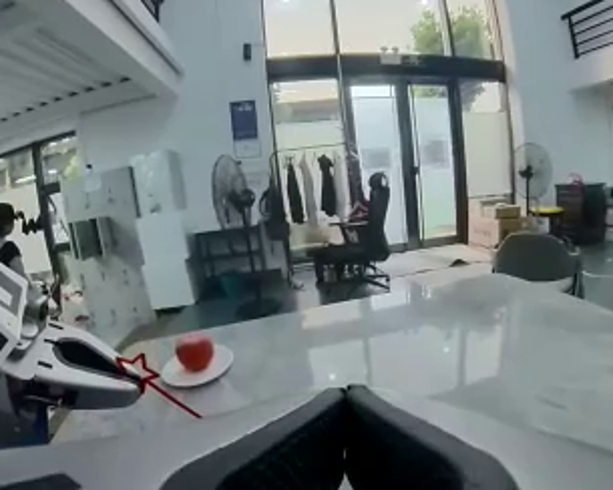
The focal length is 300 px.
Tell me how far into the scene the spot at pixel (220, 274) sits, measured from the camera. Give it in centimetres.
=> I'd say 356.6 cm.
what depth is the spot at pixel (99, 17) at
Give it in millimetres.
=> Somewhere near 1637 mm.
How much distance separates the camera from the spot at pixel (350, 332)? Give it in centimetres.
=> It's 70.4 cm away.
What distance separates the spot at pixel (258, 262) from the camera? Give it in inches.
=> Its depth is about 143.1 in.
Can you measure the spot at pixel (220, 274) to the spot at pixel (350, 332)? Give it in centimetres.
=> It's about 307.9 cm.
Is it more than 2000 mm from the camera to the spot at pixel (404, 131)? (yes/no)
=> Yes
